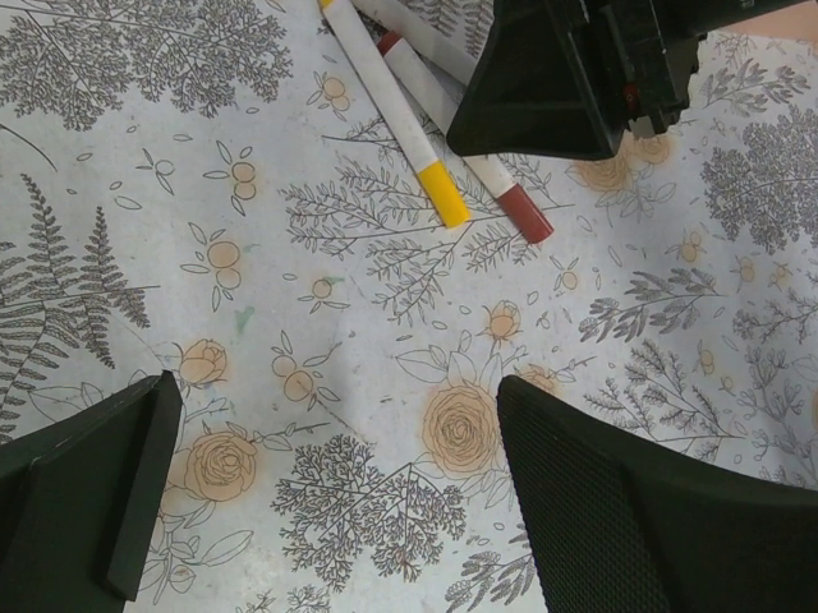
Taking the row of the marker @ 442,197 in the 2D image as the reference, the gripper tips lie below it.
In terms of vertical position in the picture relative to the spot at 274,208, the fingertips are further down.
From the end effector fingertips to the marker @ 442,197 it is 0.134m.
